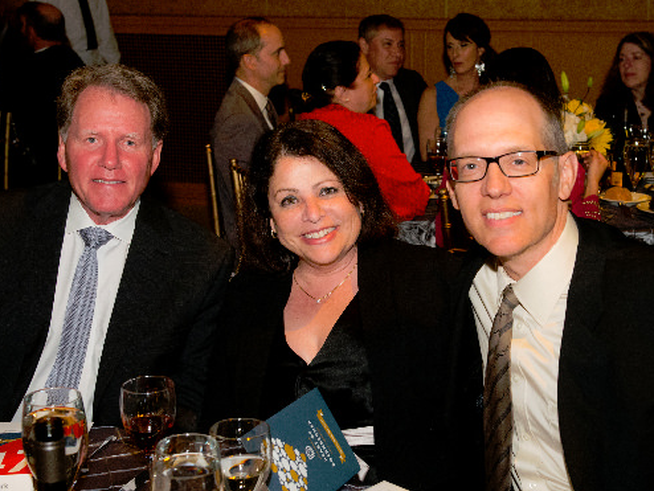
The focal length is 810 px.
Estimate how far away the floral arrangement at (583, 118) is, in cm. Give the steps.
Endpoints: (561, 76), (612, 140)
Actual size: about 37.6 cm
Size in pixels = sqrt((612 - 561)^2 + (140 - 76)^2) = 82 px
Distance = focal length * actual size / size in pixels = 810 * 37.6 / 82 = 371.4 cm
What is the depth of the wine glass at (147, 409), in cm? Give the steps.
Endpoints: (147, 375), (148, 453)
Actual size: about 14.6 cm
Size in pixels = sqrt((148 - 147)^2 + (453 - 375)^2) = 78 px
Distance = focal length * actual size / size in pixels = 810 * 14.6 / 78 = 151.6 cm
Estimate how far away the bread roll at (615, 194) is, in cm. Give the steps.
Endpoints: (603, 192), (632, 195)
Actual size: about 14.1 cm
Size in pixels = sqrt((632 - 603)^2 + (195 - 192)^2) = 29 px
Distance = focal length * actual size / size in pixels = 810 * 14.1 / 29 = 393.8 cm
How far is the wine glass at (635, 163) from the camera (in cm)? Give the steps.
Endpoints: (636, 137), (633, 189)
Actual size: about 26.2 cm
Size in pixels = sqrt((636 - 633)^2 + (189 - 137)^2) = 52 px
Distance = focal length * actual size / size in pixels = 810 * 26.2 / 52 = 408.1 cm
